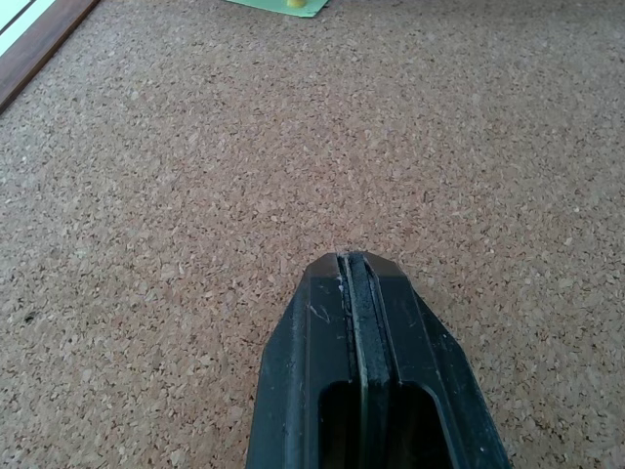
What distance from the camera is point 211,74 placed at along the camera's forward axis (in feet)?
0.491

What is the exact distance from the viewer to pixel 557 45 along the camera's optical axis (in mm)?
151

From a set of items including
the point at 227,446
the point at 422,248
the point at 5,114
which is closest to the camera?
the point at 227,446

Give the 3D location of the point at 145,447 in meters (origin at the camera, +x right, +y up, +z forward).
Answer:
(-0.038, -0.049, 0.088)

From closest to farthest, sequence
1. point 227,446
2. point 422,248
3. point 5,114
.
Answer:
point 227,446
point 422,248
point 5,114

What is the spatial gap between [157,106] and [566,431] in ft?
0.518

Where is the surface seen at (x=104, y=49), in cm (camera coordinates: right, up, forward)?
(-8.8, 7.9, 16.0)

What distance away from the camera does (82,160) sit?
13.0cm

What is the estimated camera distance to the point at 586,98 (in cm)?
13.7

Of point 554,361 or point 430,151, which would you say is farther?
point 430,151

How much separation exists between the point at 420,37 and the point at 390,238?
96mm

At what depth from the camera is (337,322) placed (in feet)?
0.223

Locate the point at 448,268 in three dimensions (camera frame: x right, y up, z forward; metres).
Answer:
(0.038, -0.009, 0.107)

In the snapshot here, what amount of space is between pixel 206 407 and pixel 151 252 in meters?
0.047

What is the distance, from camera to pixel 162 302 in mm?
105

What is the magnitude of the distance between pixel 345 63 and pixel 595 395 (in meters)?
0.133

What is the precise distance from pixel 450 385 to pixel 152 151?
0.117m

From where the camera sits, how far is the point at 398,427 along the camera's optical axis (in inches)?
2.41

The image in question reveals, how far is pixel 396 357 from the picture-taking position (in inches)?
2.41

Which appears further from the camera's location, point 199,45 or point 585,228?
point 199,45

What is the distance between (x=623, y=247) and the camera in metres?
0.108

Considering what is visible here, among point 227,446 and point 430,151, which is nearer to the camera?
point 227,446

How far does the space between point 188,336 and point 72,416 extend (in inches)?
1.26
